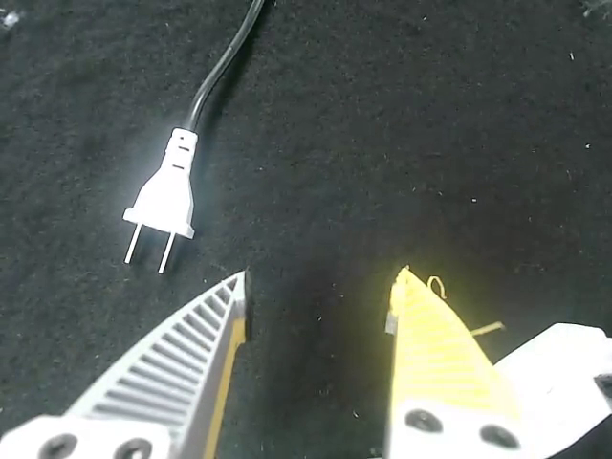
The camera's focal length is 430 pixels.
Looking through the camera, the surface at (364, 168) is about 17.9 centimeters away.
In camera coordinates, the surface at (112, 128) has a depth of 17.2 centimeters.
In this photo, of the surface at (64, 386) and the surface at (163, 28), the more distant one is the surface at (163, 28).
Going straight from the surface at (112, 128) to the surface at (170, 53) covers 4.0 centimeters.
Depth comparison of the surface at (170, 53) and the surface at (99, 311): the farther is the surface at (170, 53).
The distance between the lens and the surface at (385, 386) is 16.0 centimeters.
